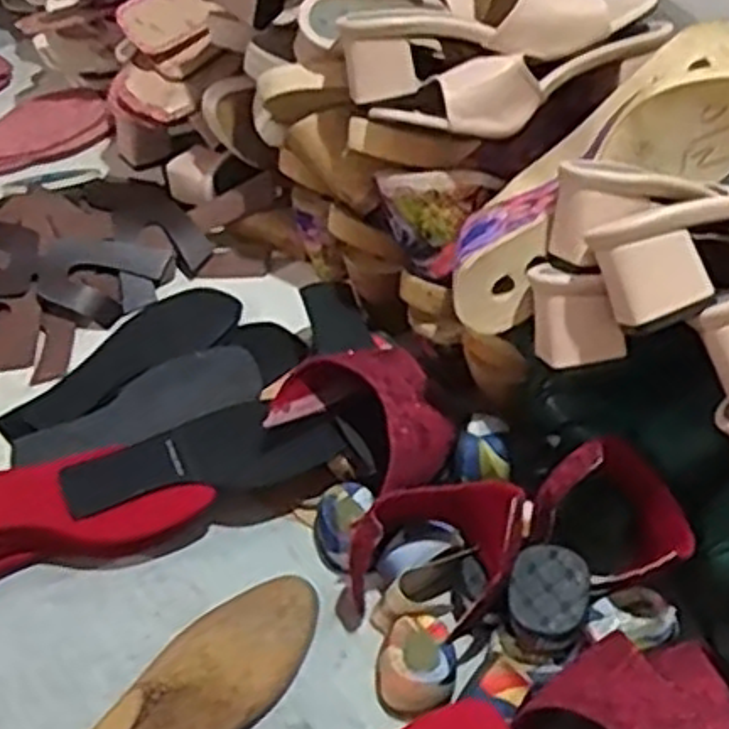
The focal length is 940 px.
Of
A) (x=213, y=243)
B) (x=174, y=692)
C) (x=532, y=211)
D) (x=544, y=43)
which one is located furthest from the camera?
(x=213, y=243)

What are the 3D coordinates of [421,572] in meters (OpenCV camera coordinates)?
(0.039, 0.145, 0.655)

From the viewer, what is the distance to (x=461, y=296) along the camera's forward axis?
2.021 ft

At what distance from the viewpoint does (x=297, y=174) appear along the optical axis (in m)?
0.831

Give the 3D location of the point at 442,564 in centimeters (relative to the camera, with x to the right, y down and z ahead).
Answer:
(5.4, 13.9, 65.6)

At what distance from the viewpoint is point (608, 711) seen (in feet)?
1.783

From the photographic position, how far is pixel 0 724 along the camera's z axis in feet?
2.024

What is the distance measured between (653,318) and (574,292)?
0.060 meters

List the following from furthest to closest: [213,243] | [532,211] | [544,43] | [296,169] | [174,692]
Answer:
[213,243] > [296,169] > [544,43] > [532,211] > [174,692]

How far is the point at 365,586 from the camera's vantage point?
67.8cm

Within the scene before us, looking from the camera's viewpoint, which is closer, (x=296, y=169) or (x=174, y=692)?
(x=174, y=692)

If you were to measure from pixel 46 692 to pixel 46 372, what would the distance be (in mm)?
291

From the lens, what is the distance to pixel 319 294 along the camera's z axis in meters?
0.804

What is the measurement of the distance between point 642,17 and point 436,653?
18.76 inches

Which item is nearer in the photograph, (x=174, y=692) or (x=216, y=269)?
(x=174, y=692)

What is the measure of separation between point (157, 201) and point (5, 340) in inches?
8.41

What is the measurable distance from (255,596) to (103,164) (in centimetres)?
56.8

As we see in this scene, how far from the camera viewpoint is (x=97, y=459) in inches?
27.88

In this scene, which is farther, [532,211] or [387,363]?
[387,363]

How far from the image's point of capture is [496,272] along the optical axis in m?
0.606

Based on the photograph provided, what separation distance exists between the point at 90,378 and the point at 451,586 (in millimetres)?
356

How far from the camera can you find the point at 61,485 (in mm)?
692

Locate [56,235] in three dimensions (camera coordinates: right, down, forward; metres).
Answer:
(-0.287, -0.120, 0.875)
